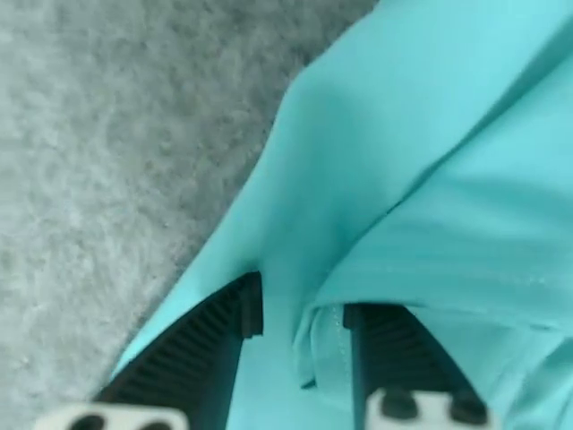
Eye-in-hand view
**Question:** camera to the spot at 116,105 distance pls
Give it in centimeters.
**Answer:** About 11.3 centimeters.

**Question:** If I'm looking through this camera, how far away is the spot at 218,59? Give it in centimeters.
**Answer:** About 10.8 centimeters.

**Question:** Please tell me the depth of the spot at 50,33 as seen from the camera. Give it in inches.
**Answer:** About 4.3 inches.

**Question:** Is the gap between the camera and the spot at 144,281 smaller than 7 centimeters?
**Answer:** No.

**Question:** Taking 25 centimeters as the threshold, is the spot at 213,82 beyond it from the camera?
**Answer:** No.

